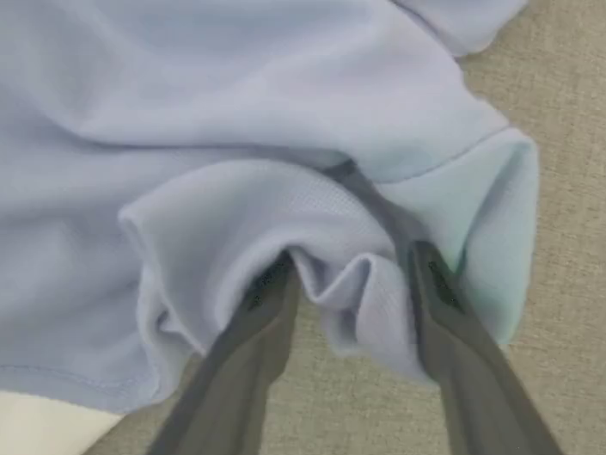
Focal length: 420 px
The actual distance between point (x=311, y=22) and point (x=341, y=438) is close to 13 cm.
From the viewpoint, point (x=560, y=203) is farther than point (x=262, y=107) by approximately 5 cm.
Between point (x=311, y=22) and point (x=341, y=438), the one that comes first in depth is point (x=311, y=22).
In camera coordinates, point (x=529, y=42) has a depth of 15 cm.
The z-distance from the camera to point (x=554, y=122) is 15 cm.
